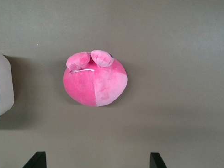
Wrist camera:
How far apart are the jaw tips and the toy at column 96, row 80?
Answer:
0.312 m.
